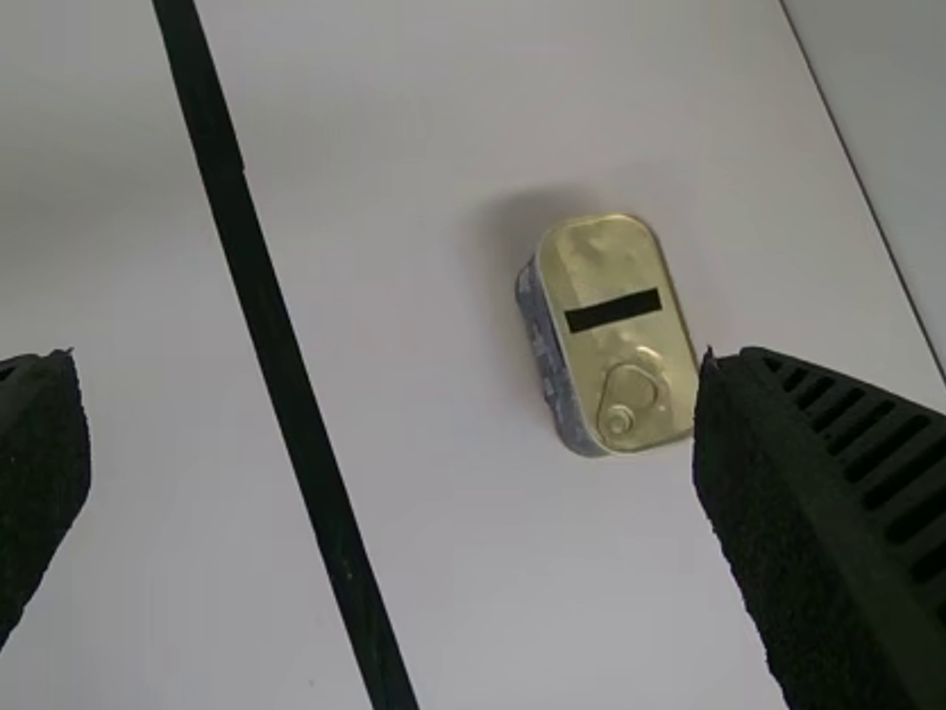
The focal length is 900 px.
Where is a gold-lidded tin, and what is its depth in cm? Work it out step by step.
Location: (615, 334)
Edges: (575, 219), (642, 450)
Span in the image = sqrt((642 - 575)^2 + (450 - 219)^2) = 241 px
Actual span ≈ 9.9 cm
Depth = focal length * actual span / span in the image = 900 * 9.9 / 241 = 37.0 cm
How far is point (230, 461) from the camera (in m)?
0.372
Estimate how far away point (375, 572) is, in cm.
37.3
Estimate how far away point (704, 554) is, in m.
0.402
